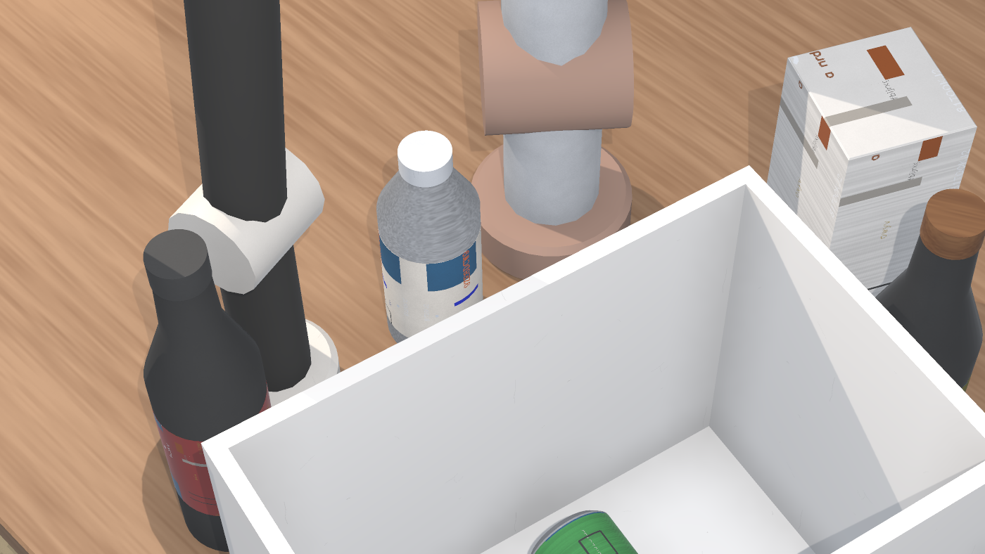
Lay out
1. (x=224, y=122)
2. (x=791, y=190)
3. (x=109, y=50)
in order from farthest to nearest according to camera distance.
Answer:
1. (x=109, y=50)
2. (x=791, y=190)
3. (x=224, y=122)

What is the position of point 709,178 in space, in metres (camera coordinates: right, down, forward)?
(0.141, -0.064, 1.176)

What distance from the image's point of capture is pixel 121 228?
3.793 feet

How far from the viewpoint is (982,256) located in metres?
1.134

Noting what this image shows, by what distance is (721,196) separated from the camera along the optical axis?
0.880 metres

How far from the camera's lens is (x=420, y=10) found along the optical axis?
1.273 m

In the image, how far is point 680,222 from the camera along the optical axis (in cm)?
87.5

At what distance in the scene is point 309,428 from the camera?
0.821 metres

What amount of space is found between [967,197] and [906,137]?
6.7cm

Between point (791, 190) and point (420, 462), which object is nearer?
point (420, 462)

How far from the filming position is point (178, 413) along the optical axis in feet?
2.967

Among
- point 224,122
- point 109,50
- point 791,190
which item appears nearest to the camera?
point 224,122

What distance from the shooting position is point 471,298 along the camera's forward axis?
106.4cm

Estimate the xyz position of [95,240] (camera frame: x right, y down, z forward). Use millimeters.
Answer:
(-252, -23, 1151)

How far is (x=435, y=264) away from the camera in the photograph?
1.020m

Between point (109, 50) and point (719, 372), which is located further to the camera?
point (109, 50)

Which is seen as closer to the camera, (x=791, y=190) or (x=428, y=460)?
(x=428, y=460)

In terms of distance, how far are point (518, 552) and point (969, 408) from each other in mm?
299

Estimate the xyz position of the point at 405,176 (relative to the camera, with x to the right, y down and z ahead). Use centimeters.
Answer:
(-4.7, -5.5, 98.9)

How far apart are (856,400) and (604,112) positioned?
0.766ft

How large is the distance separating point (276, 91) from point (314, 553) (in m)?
0.232

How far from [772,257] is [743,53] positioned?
38.0cm

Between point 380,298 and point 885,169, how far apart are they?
338 millimetres
